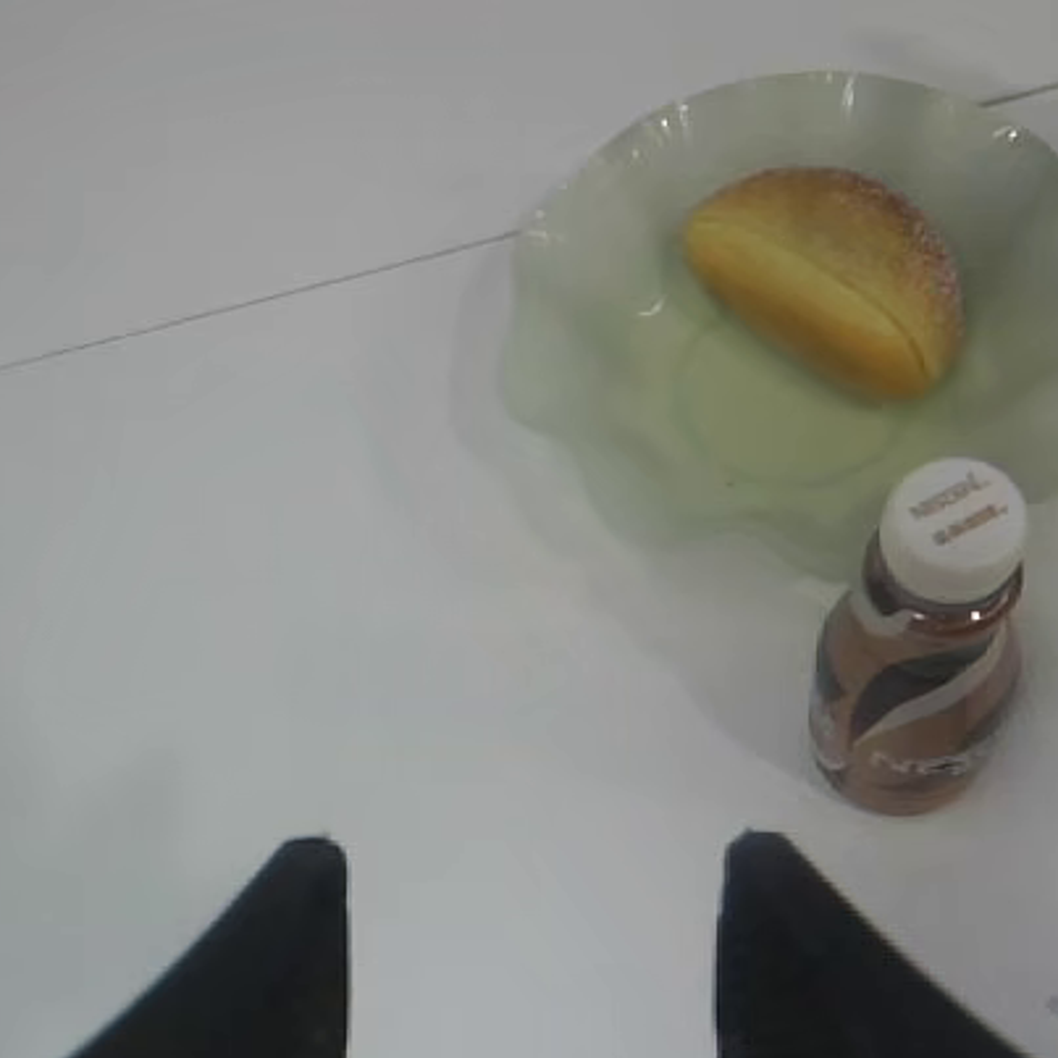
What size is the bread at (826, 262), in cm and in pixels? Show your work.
Real span: about 10.9 cm
Opposite edges: (714, 195), (960, 343)
Span in the image = sqrt((960 - 714)^2 + (343 - 195)^2) = 287 px
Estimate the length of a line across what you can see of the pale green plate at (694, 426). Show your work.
Real span: about 18.9 cm
Opposite edges: (763, 531), (873, 77)
Span in the image = sqrt((873 - 763)^2 + (531 - 77)^2) = 467 px
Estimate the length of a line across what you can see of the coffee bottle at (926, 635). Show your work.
Real span: about 5.1 cm
Opposite edges: (825, 626), (1018, 645)
Span in the image = sqrt((1018 - 825)^2 + (645 - 626)^2) = 194 px
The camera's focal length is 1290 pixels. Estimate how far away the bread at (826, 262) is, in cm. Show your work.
Distance from the camera = focal length * real span / span in the image = 1290 * 10.9 / 287 = 49.0 cm
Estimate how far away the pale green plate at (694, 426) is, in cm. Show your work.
Distance from the camera = focal length * real span / span in the image = 1290 * 18.9 / 467 = 52.2 cm
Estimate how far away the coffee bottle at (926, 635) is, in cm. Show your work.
Distance from the camera = focal length * real span / span in the image = 1290 * 5.1 / 194 = 33.9 cm
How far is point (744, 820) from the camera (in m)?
0.441
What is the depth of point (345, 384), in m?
0.551
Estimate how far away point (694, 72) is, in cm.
59.3
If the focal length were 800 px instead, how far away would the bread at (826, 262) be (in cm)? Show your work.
Distance from the camera = focal length * real span / span in the image = 800 * 10.9 / 287 = 30.4 cm
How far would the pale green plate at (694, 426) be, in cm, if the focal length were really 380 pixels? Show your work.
Distance from the camera = focal length * real span / span in the image = 380 * 18.9 / 467 = 15.4 cm
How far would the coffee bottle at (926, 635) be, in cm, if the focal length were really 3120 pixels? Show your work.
Distance from the camera = focal length * real span / span in the image = 3120 * 5.1 / 194 = 82.0 cm
